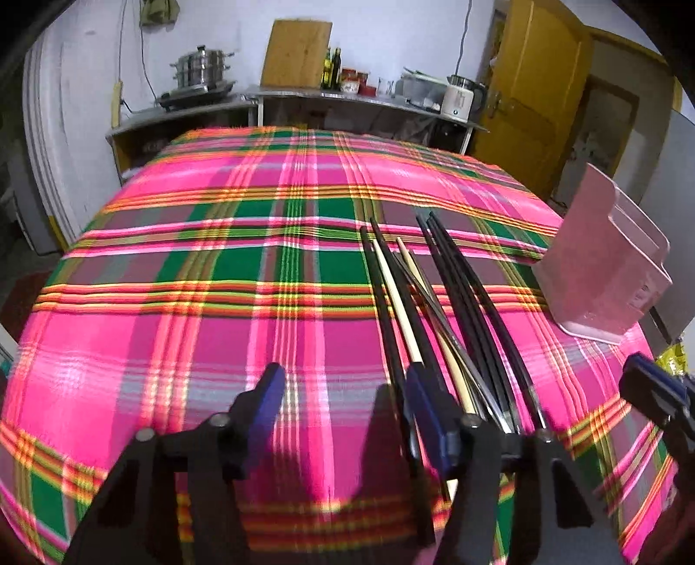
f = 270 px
Which sits further from the lens, pixel x=243, y=200 or the plaid tablecloth at x=216, y=270?
Answer:
pixel x=243, y=200
